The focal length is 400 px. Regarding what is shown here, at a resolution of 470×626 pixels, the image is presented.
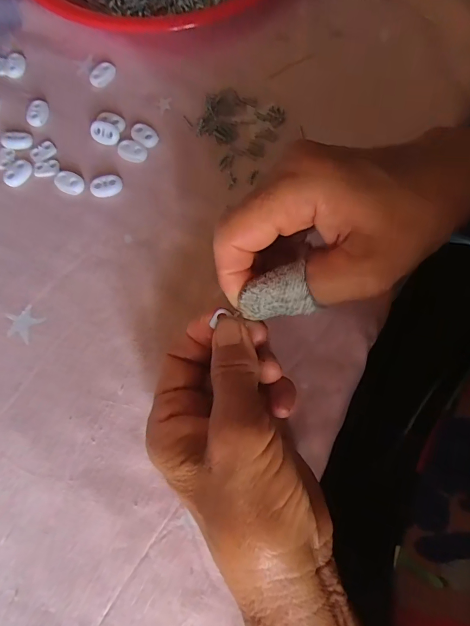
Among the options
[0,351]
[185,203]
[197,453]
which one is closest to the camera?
[197,453]

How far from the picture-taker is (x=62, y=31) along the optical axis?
0.335 meters

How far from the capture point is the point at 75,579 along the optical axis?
8.29 inches

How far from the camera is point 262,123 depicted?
302 millimetres

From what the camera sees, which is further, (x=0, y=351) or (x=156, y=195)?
(x=156, y=195)

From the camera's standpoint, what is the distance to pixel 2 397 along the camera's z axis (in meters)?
0.243

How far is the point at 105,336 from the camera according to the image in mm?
254

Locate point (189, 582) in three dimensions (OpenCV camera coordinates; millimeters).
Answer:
(-23, 139, 207)

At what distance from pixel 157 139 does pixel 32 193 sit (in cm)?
9.9

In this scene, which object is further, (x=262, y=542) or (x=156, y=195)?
(x=156, y=195)

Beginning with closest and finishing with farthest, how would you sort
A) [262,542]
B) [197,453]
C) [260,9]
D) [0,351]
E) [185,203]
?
[262,542], [197,453], [0,351], [185,203], [260,9]

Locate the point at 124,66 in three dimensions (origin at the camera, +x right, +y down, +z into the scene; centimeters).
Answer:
(-8.8, -19.7, 32.0)

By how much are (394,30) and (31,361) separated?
37.4 centimetres

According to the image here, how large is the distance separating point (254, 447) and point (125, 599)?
124 mm

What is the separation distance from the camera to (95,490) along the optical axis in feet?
0.731

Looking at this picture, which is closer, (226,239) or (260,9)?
(226,239)

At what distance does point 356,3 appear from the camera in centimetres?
33.5

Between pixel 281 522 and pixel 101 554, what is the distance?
0.394 feet

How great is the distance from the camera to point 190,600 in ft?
0.673

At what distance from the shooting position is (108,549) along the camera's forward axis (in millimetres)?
214

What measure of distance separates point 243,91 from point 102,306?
0.645 ft

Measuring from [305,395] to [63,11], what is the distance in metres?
0.345

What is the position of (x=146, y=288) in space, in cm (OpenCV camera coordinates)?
(-5.8, -1.6, 26.3)
